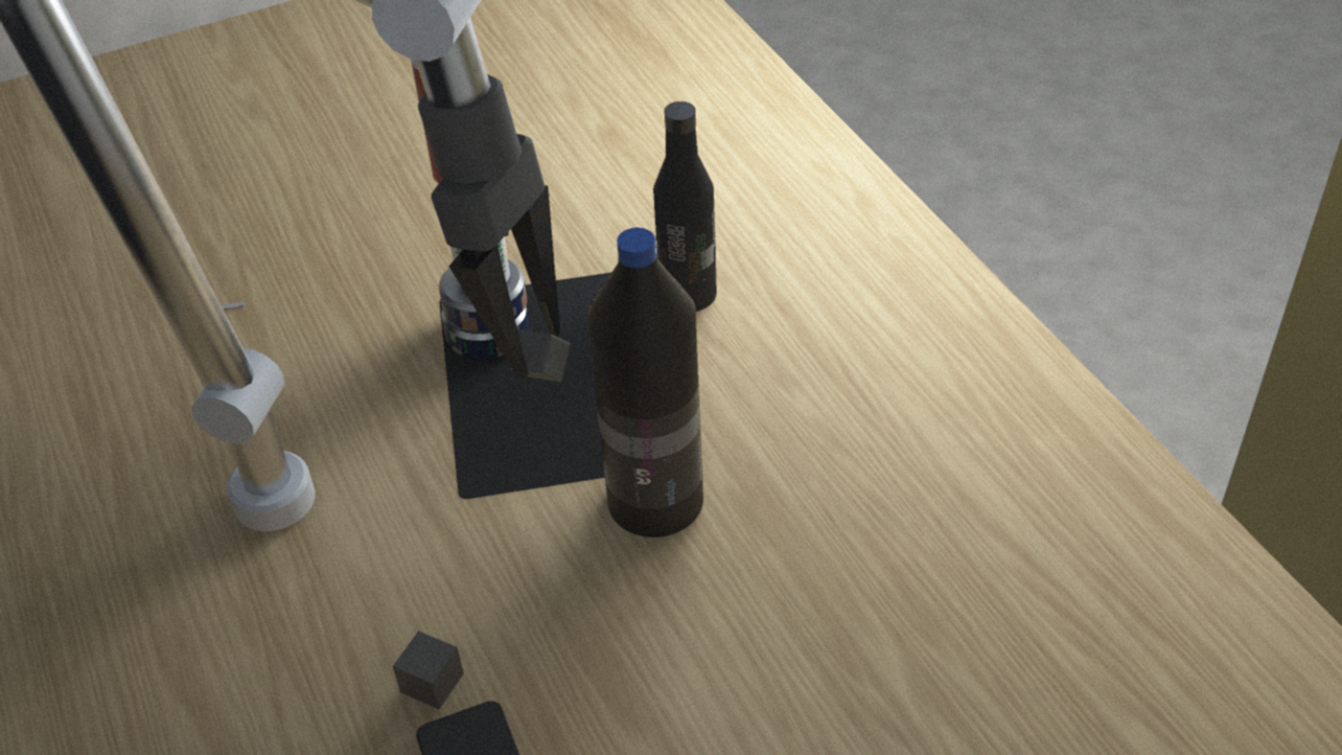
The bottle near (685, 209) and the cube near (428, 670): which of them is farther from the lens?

the bottle

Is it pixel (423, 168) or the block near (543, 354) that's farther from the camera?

pixel (423, 168)

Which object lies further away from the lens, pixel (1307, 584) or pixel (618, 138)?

pixel (1307, 584)

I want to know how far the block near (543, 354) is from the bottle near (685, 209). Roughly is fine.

0.4 m

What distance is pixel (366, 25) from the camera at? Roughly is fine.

2.0 m

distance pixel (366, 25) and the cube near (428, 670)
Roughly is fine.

1.0 m

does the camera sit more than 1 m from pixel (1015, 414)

yep

